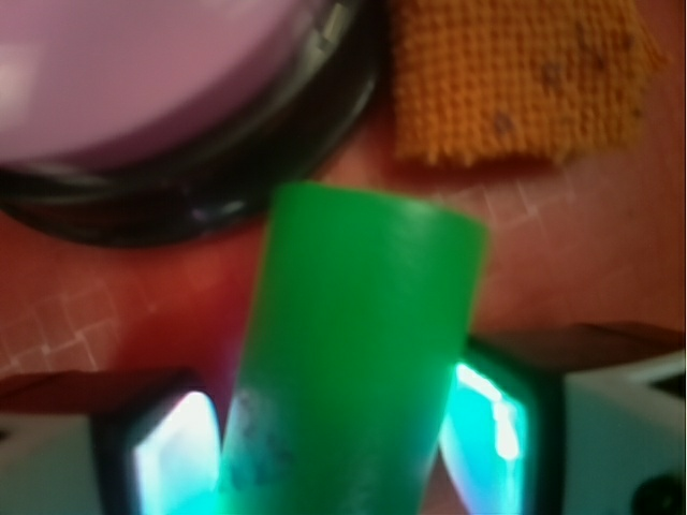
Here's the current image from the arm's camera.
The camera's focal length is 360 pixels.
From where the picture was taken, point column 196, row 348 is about 0.07 m away.
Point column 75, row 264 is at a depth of 0.06 m.
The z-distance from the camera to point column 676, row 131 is 0.07 m.
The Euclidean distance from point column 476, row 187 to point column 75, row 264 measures 0.08 m.
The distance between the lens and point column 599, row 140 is 0.05 m.
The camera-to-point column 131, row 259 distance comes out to 0.07 m.
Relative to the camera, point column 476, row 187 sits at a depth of 0.06 m.
